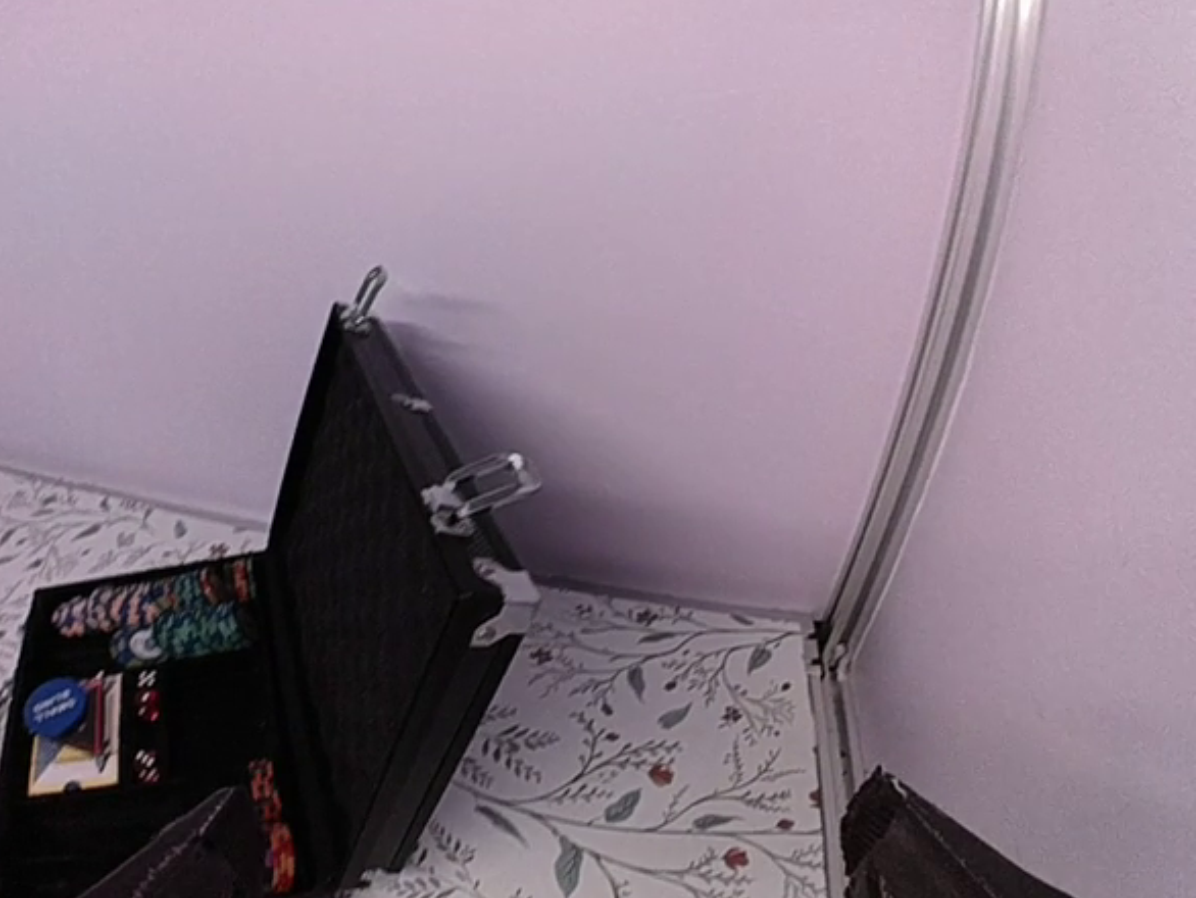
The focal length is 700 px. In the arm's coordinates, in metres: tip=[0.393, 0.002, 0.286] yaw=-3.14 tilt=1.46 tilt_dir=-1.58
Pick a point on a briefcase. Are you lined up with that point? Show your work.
Briefcase: pixel (319, 672)
Where the gripper would land if lowered straight down: below the image
Error right in the image: about -0.115 m
Error up in the image: about 0.200 m
Image right, in the arm's axes = (cos(yaw), sin(yaw)) = (cos(-3.14), sin(-3.14)) = (-1.000, -0.002)
Image up, in the arm's axes = (-sin(yaw), cos(yaw)) = (0.002, -1.000)
Move = error right * image right + error up * image up = -0.115 * (-1.000, -0.002) + 0.200 * (0.002, -1.000) = (0.115, -0.200) m
New position = tip + move = (0.393, 0.002) + (0.115, -0.200) = (0.508, -0.198) m
Length of the move = sqrt(0.115^2 + (-0.200)^2) = 0.231 m
Lined up (within 0.02 m)? 0.231 >= 0.02, so no
